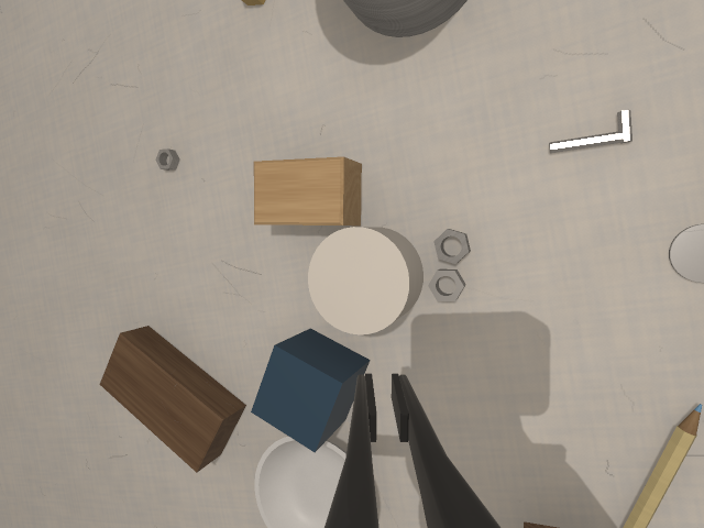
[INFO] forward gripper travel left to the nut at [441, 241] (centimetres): 10
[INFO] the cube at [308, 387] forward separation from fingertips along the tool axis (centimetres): 8
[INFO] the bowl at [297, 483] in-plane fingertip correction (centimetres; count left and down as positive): +4, +12
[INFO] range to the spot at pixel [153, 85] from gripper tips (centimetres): 27
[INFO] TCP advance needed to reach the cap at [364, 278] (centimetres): 9
